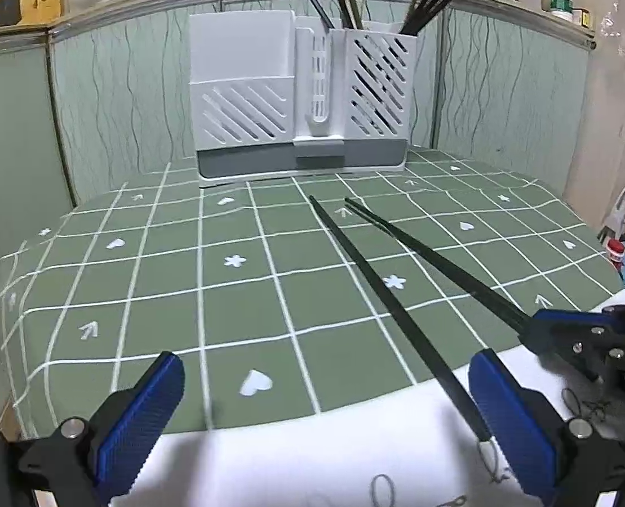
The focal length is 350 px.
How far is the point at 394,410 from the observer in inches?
5.55

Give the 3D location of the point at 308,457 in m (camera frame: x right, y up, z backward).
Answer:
(-0.002, -0.081, -0.121)

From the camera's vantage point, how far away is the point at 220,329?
0.600ft

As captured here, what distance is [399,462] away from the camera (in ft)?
0.386

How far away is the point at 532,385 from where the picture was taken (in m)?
0.145

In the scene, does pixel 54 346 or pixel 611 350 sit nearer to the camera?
pixel 611 350

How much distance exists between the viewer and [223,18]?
28.2 centimetres

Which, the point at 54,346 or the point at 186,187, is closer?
the point at 54,346

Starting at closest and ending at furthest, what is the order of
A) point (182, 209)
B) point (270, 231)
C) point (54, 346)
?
point (54, 346)
point (270, 231)
point (182, 209)

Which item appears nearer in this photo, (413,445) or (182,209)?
(413,445)

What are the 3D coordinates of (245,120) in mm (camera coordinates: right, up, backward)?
(-67, 133, -325)

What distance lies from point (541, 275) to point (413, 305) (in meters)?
0.119

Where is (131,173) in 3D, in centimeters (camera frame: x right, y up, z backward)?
(-43.5, 19.5, -73.8)

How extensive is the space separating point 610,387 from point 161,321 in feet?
0.792

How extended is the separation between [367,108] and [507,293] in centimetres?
24.1

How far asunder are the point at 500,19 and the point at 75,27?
949 mm

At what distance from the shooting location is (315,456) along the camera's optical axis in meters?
0.122

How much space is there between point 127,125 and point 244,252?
0.641 meters

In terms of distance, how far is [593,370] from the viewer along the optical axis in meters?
0.122

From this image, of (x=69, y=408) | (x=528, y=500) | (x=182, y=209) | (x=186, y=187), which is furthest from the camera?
(x=186, y=187)

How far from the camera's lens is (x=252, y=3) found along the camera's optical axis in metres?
0.554

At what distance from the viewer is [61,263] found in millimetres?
229

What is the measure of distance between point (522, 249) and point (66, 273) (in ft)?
1.209
